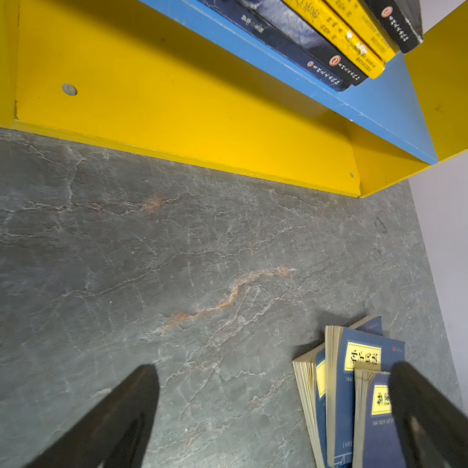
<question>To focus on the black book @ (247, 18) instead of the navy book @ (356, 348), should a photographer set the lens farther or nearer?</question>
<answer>nearer</answer>
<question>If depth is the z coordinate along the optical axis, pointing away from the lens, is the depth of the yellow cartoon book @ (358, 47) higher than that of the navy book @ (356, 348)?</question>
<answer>no</answer>
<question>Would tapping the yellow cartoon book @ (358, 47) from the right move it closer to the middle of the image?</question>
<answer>yes</answer>
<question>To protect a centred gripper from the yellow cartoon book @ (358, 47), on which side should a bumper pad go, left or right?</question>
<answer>right</answer>
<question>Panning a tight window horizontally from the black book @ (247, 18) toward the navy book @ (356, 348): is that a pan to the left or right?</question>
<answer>right</answer>
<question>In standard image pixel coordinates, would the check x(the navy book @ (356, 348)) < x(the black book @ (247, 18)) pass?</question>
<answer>no</answer>
